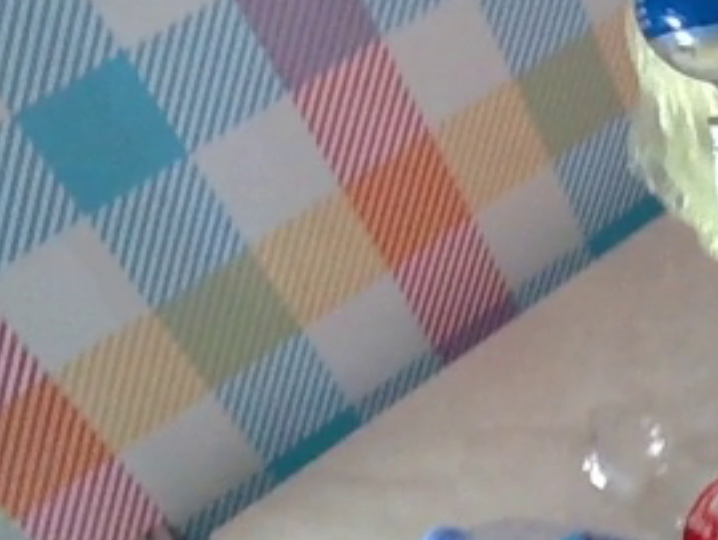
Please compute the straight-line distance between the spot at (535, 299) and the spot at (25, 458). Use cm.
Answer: 44.4 cm
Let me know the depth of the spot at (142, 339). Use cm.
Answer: 83.5 cm
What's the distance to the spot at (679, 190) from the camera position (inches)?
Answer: 18.2 in
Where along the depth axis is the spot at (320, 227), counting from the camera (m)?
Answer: 0.857 m
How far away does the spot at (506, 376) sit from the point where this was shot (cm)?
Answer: 81.9 cm
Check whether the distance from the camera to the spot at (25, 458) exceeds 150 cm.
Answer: No
